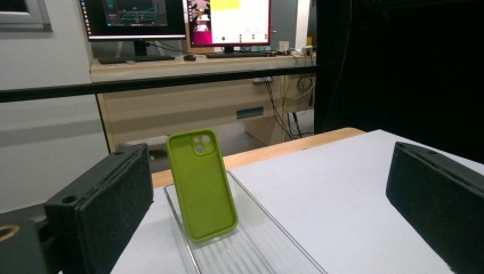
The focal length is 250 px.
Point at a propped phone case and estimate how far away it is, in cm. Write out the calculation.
Position in the image: (202, 184)
Edges: (188, 131), (215, 238)
Size in the image = √((215 - 188)² + (238 - 131)²) = 110 px
Real size ≈ 15.6 cm
Distance = focal length · real size / size in the image = 250 · 15.6 / 110 = 35.5 cm
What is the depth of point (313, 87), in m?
1.92
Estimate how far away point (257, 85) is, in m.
1.70
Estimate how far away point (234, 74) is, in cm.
125.8
